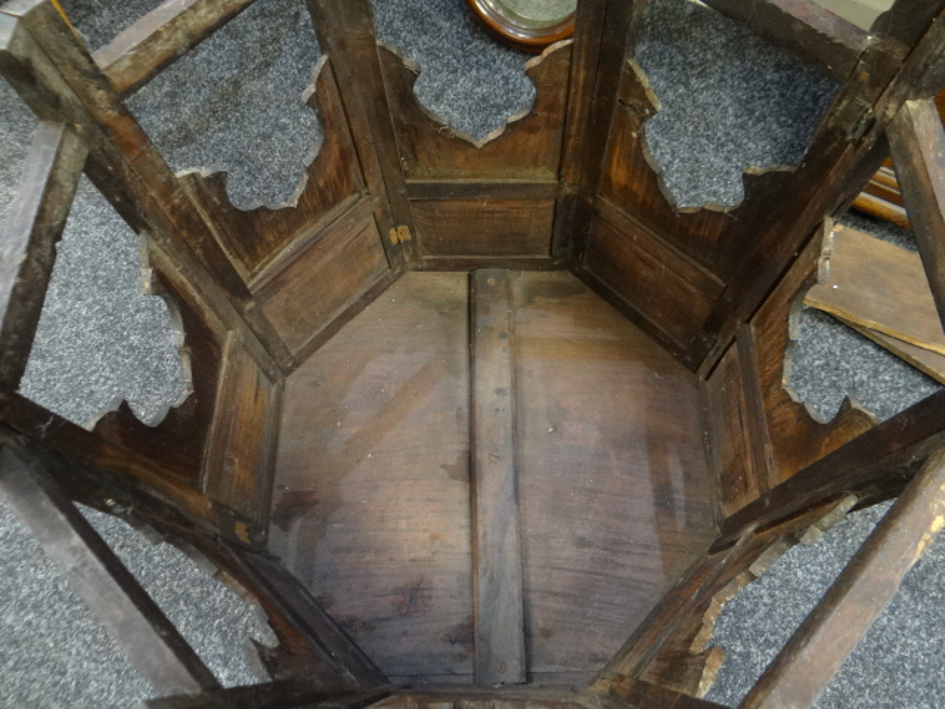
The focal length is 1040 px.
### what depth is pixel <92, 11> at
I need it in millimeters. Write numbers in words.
One thousand two hundred forty-eight millimetres

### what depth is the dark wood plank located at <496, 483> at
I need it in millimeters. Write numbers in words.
One thousand fifteen millimetres

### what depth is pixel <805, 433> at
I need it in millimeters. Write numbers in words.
Eight hundred thirty-six millimetres

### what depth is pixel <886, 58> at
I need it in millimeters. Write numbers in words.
Seven hundred forty-nine millimetres

